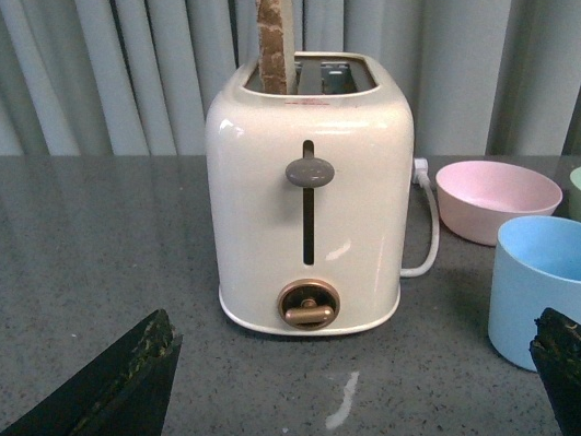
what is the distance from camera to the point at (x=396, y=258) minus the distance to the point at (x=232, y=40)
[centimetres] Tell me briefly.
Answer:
Just about -27.1 centimeters.
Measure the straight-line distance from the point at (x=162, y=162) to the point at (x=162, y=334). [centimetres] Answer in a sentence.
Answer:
I get 53.7 centimeters.
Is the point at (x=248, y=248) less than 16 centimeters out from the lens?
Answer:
No.
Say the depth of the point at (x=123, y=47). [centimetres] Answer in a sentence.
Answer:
The camera is 55.7 centimeters from the point at (x=123, y=47).
